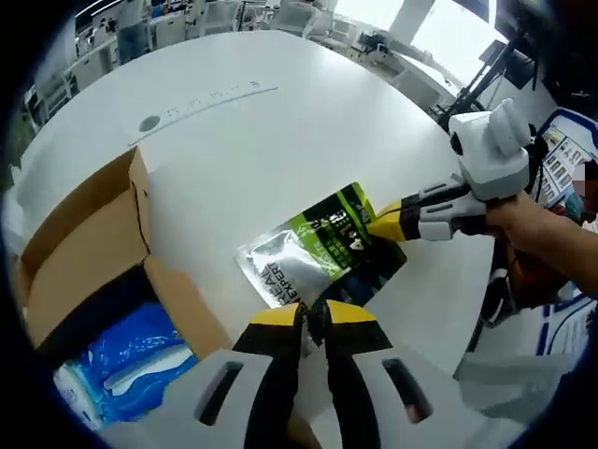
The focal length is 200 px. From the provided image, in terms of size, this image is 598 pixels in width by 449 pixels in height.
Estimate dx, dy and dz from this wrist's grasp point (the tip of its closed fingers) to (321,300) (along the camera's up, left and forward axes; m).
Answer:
(-0.028, -0.016, 0.052)

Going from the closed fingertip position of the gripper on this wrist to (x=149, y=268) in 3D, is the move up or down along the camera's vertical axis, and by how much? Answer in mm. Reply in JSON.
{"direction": "up", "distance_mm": 24}

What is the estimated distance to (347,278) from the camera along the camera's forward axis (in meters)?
0.193

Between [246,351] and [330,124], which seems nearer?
[246,351]

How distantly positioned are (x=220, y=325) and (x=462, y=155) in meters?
0.255

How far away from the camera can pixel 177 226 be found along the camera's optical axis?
0.562 ft

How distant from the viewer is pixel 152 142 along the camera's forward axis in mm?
204

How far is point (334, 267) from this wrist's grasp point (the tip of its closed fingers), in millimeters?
75

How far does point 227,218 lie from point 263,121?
16.6 centimetres

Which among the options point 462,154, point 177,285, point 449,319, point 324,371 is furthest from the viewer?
point 449,319

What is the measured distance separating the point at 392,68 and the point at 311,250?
14.433 ft

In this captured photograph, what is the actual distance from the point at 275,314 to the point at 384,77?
3805mm

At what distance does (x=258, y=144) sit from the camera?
0.805ft

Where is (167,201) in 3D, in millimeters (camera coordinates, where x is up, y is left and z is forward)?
(17, 154, 179)

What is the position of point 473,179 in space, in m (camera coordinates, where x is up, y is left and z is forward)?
(0.032, -0.137, 0.119)

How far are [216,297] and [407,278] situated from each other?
0.214 metres

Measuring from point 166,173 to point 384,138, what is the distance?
0.358 metres

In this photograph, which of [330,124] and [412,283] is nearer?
[412,283]

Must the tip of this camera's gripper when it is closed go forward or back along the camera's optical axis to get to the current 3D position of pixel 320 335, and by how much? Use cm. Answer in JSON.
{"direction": "forward", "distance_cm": 3.8}

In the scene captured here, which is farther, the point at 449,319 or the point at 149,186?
the point at 449,319

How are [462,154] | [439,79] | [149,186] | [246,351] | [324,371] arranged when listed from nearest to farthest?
[246,351]
[462,154]
[324,371]
[149,186]
[439,79]

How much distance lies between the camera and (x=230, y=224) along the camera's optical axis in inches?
7.45

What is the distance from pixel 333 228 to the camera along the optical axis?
21.0 cm

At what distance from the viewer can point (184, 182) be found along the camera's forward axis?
0.194m

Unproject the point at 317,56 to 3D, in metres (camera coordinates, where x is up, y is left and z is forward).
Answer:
(0.526, -0.031, 0.492)

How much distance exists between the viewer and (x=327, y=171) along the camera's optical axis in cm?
25.4

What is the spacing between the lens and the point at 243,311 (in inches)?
6.12
